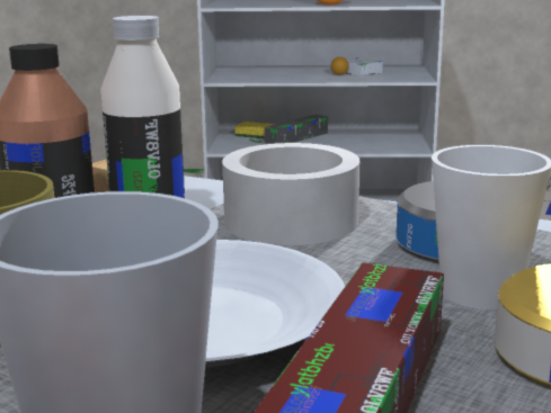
distance camera to the point at [239, 356]: 14.8 inches
distance camera to the box located at [344, 388]: 12.7 inches
farther one between the cup located at [105, 333] and the point at [434, 17]: the point at [434, 17]
the bottle located at [142, 113] or the point at [132, 375] in front: the point at [132, 375]
extra depth of the point at [507, 168] over the point at [375, 313]: 4.1 inches
front-most of the point at [384, 351], the point at [118, 340]: the point at [118, 340]
